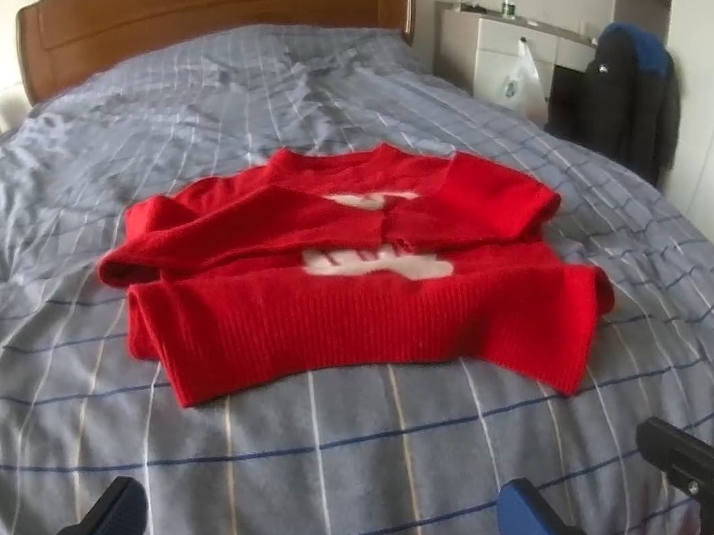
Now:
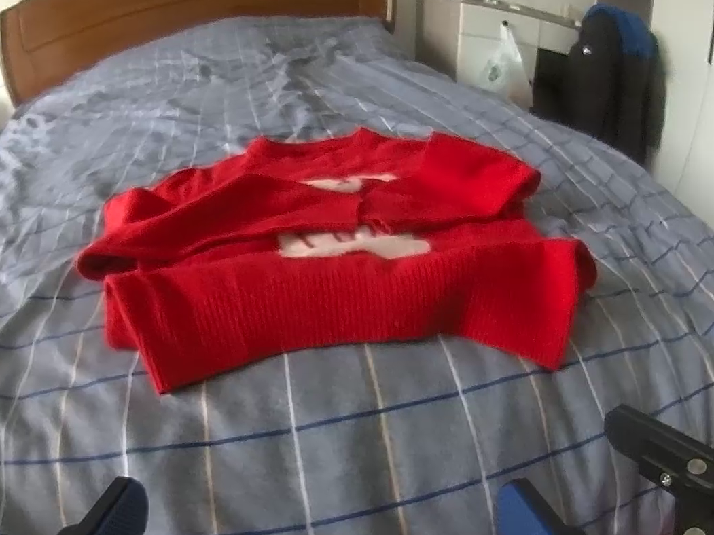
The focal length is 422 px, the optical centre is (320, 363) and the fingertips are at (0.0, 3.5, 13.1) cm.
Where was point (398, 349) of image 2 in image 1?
[421, 371]
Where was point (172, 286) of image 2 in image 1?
[197, 298]
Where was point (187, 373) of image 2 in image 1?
[210, 387]
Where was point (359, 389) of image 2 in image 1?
[382, 409]
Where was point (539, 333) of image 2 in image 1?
[558, 358]
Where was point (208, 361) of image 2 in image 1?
[232, 376]
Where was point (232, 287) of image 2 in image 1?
[258, 302]
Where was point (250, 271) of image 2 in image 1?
[275, 287]
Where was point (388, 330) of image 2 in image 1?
[412, 352]
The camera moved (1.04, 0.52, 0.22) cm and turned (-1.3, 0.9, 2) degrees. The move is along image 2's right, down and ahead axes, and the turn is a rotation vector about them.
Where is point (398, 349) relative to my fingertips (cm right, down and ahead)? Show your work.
Match in image 1: (421, 371)
Lens distortion: too large to triangulate
Depth by eye ≈ 24.9 cm
Right of the camera = (x − centre x) × depth / focal length = (398 − 320) × 24.9 / 422 = 4.6 cm
Down from the camera = (y − centre y) × depth / focal length = (349 − 363) × 24.9 / 422 = -0.8 cm
Offset = (right, down, depth) − fingertips = (4.6, -0.8, 24.9) − (0.0, 3.5, 13.1) = (4.6, -4.3, 11.8) cm
Between the fingers? no
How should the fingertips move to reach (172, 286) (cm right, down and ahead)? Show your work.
Match in image 1: (197, 298)
Lens distortion: too large to triangulate
Depth by eye ≈ 24.8 cm
Right of the camera ≈ -9.3 cm
Down from the camera ≈ -4.8 cm
Offset = (right, down, depth) − fingertips = (-9.3, -4.8, 24.8) − (0.0, 3.5, 13.1) = (-9.3, -8.3, 11.7) cm
Between the fingers? no
